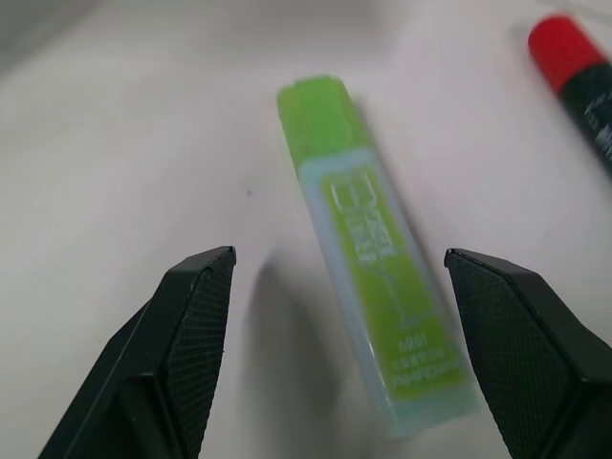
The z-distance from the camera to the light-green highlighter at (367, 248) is 10 cm.
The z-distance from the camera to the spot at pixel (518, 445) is 7 cm.
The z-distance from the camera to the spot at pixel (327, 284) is 11 cm.
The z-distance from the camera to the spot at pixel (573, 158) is 13 cm.
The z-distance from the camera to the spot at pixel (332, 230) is 11 cm.
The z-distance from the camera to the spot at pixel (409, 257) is 10 cm.
